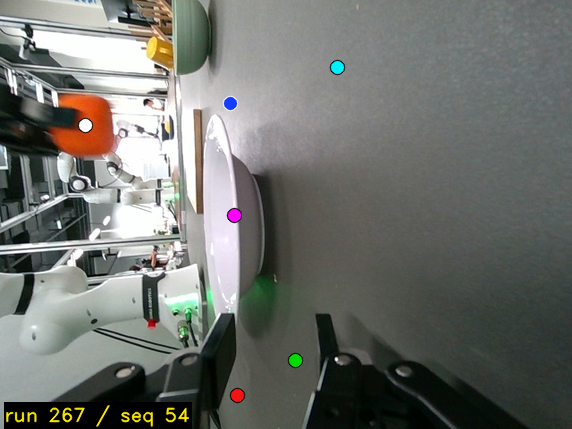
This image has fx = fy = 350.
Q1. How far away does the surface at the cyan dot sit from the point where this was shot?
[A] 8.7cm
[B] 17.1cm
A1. [B] 17.1cm

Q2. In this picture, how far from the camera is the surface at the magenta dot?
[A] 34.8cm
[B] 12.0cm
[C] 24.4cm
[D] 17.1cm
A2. [C] 24.4cm

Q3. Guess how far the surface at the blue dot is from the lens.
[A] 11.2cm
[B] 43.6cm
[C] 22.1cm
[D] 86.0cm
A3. [B] 43.6cm

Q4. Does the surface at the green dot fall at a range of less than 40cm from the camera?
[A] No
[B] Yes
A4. [B] Yes

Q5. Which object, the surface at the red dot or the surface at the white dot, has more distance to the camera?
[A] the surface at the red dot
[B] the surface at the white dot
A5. [A] the surface at the red dot

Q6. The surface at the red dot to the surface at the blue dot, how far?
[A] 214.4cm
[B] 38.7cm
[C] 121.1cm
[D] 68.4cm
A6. [B] 38.7cm

